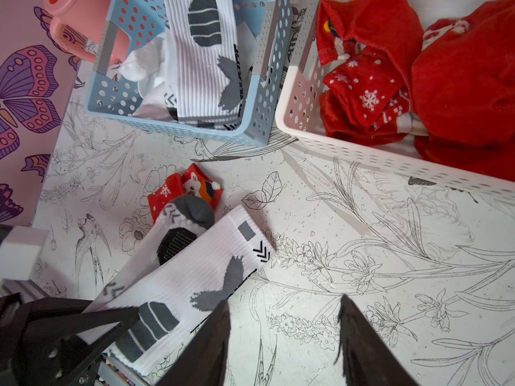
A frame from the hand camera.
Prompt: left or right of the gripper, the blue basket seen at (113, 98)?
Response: For the blue basket seen at (113, 98), it's left.

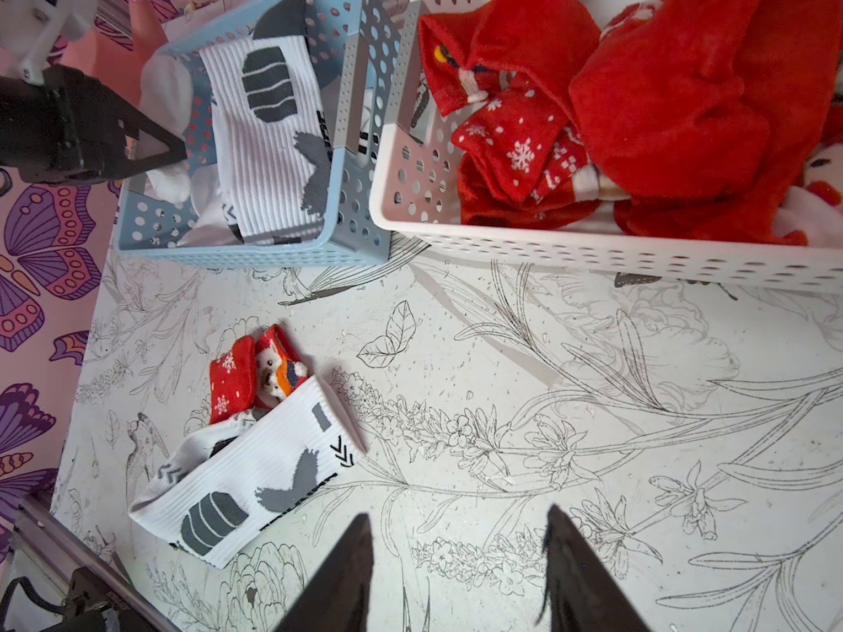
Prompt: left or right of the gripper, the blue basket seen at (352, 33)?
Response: For the blue basket seen at (352, 33), it's left.

